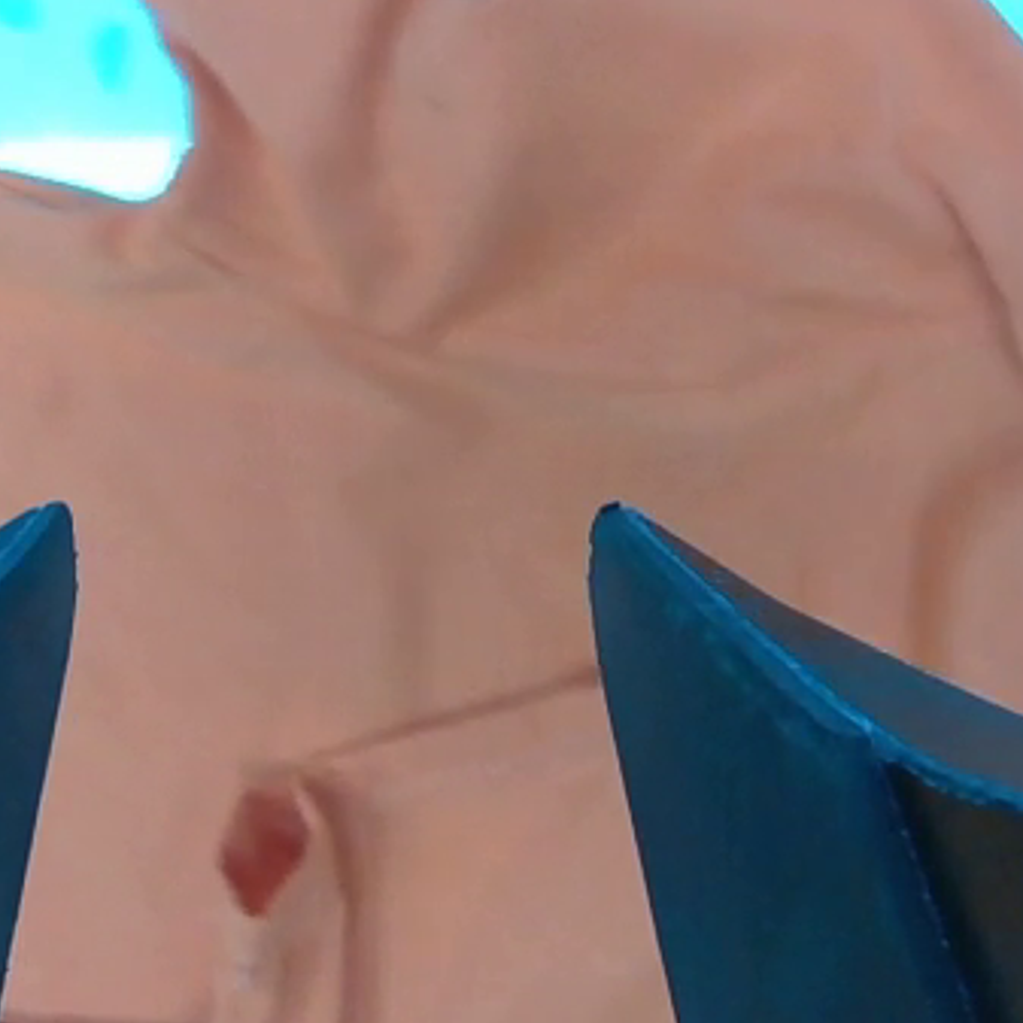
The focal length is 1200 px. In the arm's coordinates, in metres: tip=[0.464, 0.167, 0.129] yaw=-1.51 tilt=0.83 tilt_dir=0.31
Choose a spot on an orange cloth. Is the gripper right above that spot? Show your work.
Orange cloth: at (684, 207)
Going straight down, the gripper lands at: (472, 435)
Gap right in the picture ≈ 0.043 m
Gap up in the picture ≈ 0.047 m
Picture right, in the arm's axes = (cos(yaw), sin(yaw)) = (cos(-1.51), sin(-1.51)) = (0.061, -0.998)
Picture up, in the arm's axes = (-sin(yaw), cos(yaw)) = (0.998, 0.061)
Move = gap right × picture right + gap up × picture up = 0.043 × (0.061, -0.998) + 0.047 × (0.998, 0.061) = (0.050, -0.040) m
New position = tip + move = (0.464, 0.167) + (0.050, -0.040) = (0.514, 0.127) m
Length of the move = √(0.050² + (-0.040)²) = 0.064 m
Lined up (within 0.02 m)? 0.064 ≥ 0.02, so no
